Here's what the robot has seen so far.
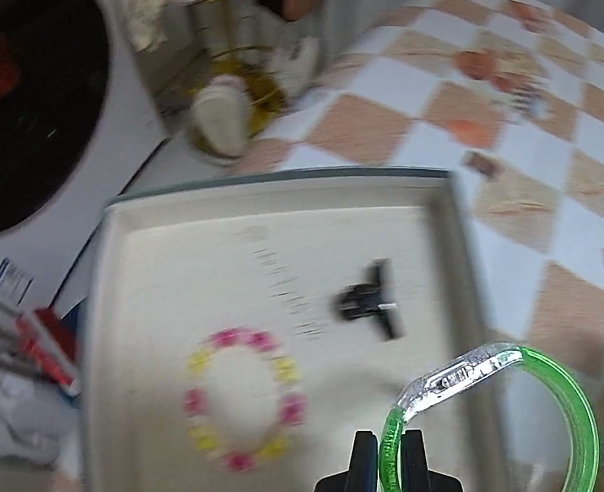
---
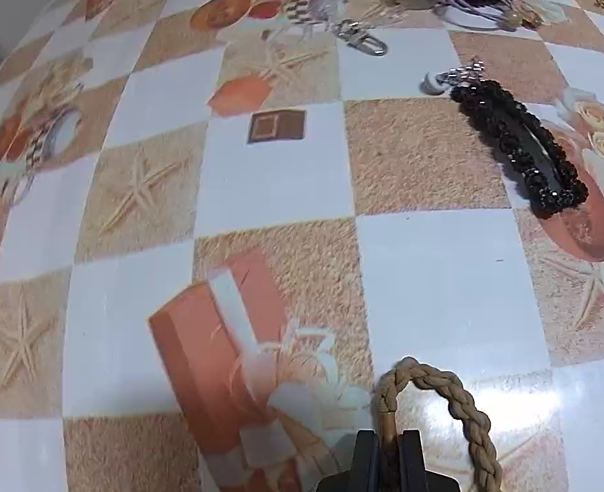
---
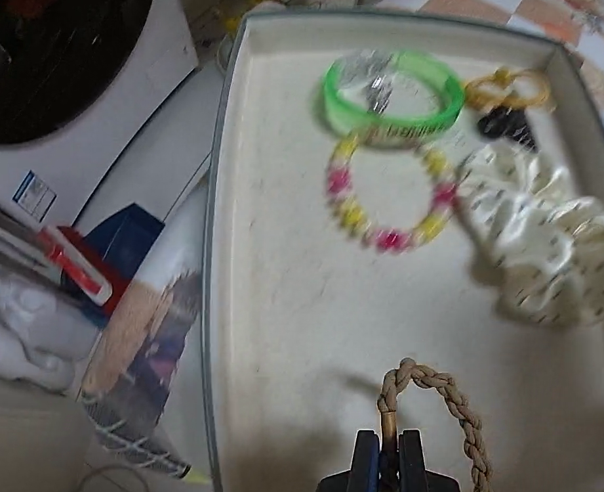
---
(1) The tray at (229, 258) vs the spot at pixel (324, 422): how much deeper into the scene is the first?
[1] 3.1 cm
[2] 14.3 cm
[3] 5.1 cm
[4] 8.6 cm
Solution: [1] 3.1 cm
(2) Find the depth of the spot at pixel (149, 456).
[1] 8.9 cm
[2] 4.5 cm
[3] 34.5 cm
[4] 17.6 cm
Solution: [4] 17.6 cm
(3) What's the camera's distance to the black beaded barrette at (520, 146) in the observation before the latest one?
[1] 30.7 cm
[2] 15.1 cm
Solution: [2] 15.1 cm
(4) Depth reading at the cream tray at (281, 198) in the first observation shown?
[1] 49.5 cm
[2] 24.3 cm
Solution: [2] 24.3 cm
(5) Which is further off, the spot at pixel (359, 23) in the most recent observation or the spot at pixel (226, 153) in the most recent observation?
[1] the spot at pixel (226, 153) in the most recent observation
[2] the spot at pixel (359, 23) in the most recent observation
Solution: [2] the spot at pixel (359, 23) in the most recent observation
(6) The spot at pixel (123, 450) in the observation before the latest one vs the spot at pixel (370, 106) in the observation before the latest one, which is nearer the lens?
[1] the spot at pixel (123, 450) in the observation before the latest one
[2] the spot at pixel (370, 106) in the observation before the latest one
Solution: [1] the spot at pixel (123, 450) in the observation before the latest one
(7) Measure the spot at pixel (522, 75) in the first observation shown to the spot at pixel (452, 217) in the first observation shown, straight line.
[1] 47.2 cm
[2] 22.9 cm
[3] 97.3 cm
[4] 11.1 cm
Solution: [2] 22.9 cm
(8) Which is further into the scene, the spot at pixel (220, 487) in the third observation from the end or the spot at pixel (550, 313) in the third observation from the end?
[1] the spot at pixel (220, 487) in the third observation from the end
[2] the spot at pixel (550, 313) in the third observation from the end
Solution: [2] the spot at pixel (550, 313) in the third observation from the end
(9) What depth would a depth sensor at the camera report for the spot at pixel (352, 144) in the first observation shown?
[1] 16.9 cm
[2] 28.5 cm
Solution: [2] 28.5 cm
